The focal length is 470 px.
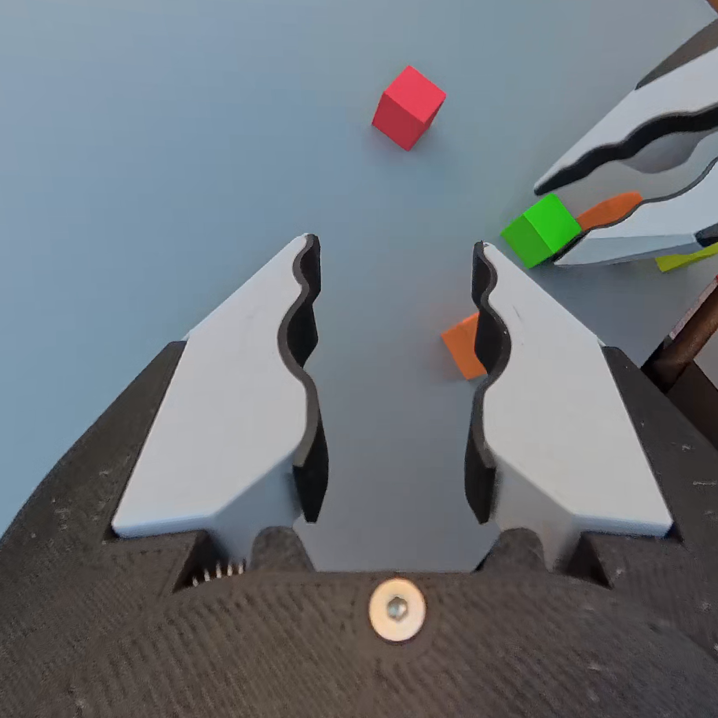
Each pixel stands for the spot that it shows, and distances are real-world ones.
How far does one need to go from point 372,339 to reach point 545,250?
0.099m

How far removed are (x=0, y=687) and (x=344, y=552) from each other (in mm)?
154

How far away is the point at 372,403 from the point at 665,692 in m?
0.169

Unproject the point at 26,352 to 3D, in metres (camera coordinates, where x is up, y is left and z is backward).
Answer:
(0.005, 0.122, -0.189)

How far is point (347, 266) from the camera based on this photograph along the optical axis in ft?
0.725

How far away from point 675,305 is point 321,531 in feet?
0.775

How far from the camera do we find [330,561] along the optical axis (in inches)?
7.90

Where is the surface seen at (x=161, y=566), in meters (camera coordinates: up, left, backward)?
(-0.025, 0.024, -0.065)

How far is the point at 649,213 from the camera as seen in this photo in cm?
18.4

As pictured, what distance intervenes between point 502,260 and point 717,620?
0.274ft

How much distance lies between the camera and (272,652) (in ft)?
0.174

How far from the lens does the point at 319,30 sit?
238 millimetres

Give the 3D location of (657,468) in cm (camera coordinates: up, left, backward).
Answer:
(-1.6, -4.5, -6.9)

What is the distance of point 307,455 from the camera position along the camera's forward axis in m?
0.076

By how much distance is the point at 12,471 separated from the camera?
0.183 meters

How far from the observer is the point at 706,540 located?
2.39 inches

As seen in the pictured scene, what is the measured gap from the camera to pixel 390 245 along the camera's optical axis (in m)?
0.228
